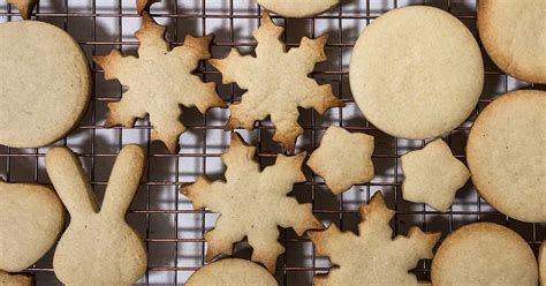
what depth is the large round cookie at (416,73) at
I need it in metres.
about 0.562 m
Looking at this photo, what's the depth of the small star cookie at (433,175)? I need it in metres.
about 0.563 m
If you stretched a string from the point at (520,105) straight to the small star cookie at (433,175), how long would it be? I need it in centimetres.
about 5.9 cm
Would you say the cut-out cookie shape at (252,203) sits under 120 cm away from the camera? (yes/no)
yes
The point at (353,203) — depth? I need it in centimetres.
about 59.8 cm
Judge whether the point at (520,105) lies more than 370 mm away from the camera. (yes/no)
yes
